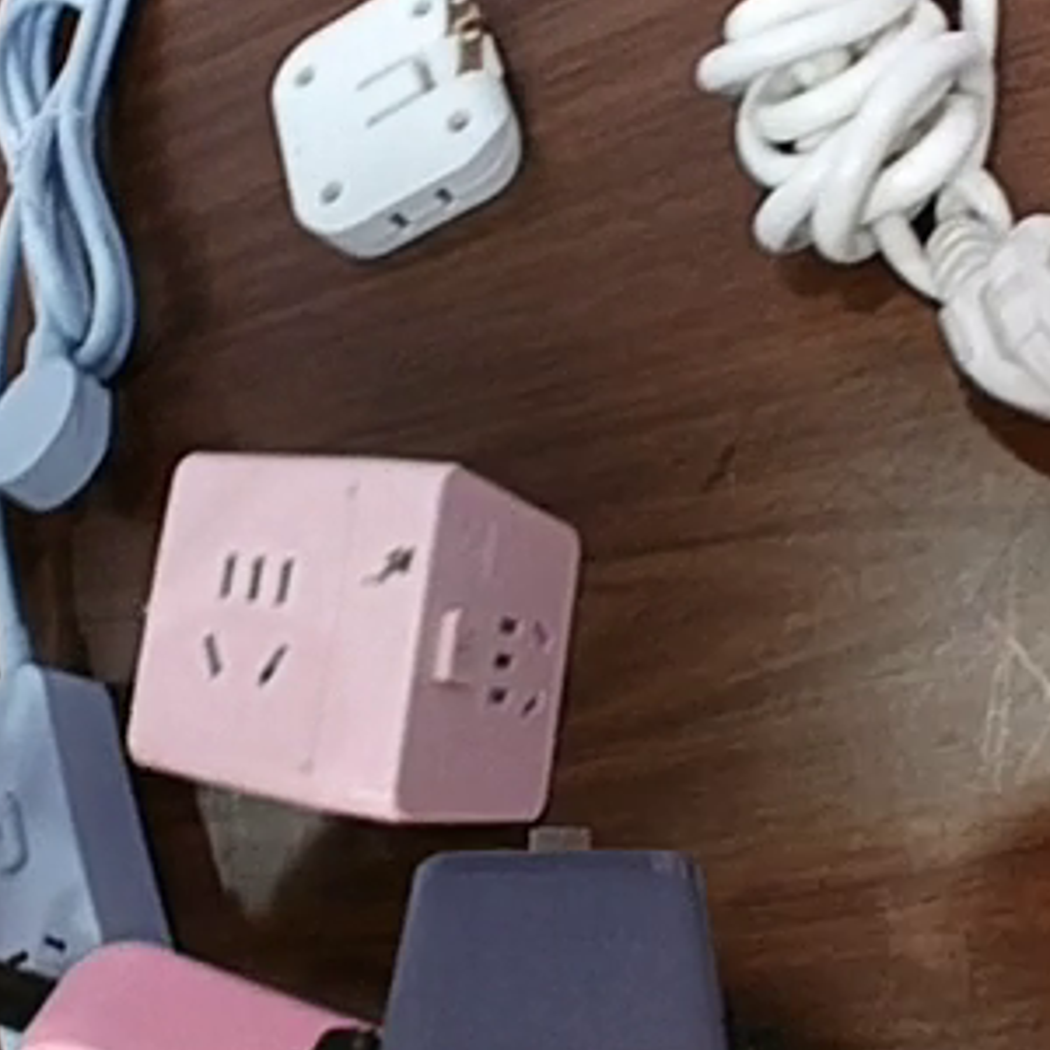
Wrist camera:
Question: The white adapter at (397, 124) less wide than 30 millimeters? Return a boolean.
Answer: false

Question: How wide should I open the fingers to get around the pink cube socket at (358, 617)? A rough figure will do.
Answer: 80 millimeters

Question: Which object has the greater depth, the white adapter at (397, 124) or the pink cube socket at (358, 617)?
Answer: the white adapter

